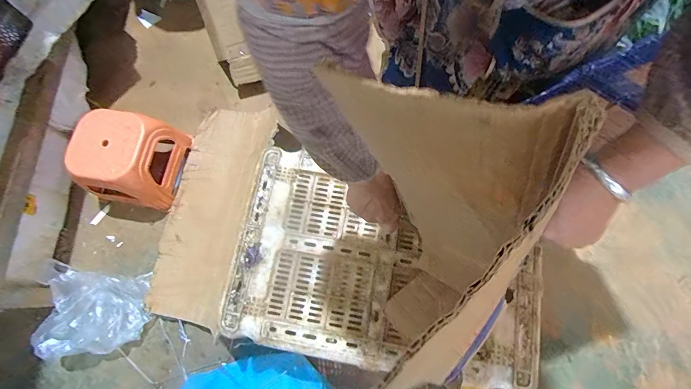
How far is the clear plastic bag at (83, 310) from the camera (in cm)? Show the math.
Edges: (45, 319), (151, 318)
Physical span ≈ 29.1 cm
Span in the image = sqrt((151 - 45)^2 + (319 - 318)^2) = 106 px
Focal length ≈ 340 px
Depth = focal length * physical span / span in the image = 340 * 29.1 / 106 = 93.3 cm
